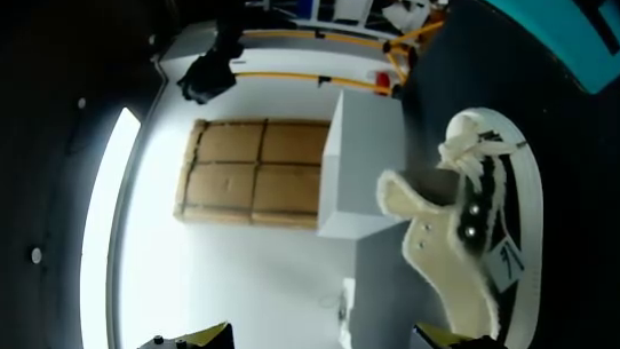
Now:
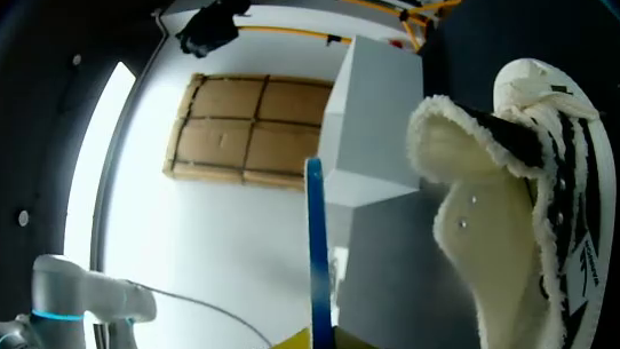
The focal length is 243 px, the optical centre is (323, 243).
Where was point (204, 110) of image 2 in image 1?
[209, 155]
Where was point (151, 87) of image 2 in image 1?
[156, 132]
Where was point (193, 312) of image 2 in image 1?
hidden
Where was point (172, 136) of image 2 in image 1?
[180, 181]
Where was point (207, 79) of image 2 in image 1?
[209, 125]
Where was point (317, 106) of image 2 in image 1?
[315, 147]
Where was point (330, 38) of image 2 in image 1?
[320, 79]
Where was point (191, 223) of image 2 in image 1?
[204, 264]
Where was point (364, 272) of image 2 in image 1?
[370, 296]
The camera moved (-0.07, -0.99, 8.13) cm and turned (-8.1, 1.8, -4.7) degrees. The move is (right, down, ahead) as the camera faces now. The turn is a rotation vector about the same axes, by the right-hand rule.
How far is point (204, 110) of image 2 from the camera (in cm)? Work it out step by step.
In image 1: (209, 155)
Lens distortion: too large to triangulate
Depth ≈ 134.0 cm
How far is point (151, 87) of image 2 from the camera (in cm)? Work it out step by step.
In image 1: (156, 132)
Lens distortion: too large to triangulate
Depth ≈ 132.7 cm
